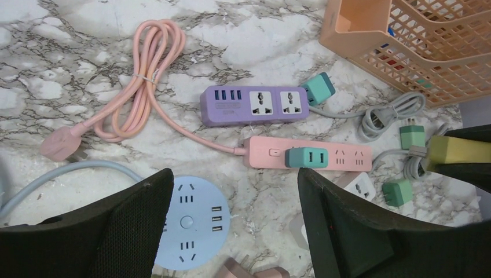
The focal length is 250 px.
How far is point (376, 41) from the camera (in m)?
0.406
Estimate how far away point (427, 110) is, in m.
0.553
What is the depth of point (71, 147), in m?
0.252
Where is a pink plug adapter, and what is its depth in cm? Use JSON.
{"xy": [348, 156], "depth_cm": 40.8}
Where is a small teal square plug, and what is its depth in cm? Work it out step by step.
Location: (309, 157)
Edge pixels: (285, 157), (327, 157)
Size in the image = 327 - 285 = 42 px
Physical size ≈ 5.5 cm
Distance from the camera = focal length × physical size / size in the image = 250 × 5.5 / 42 = 32.7 cm
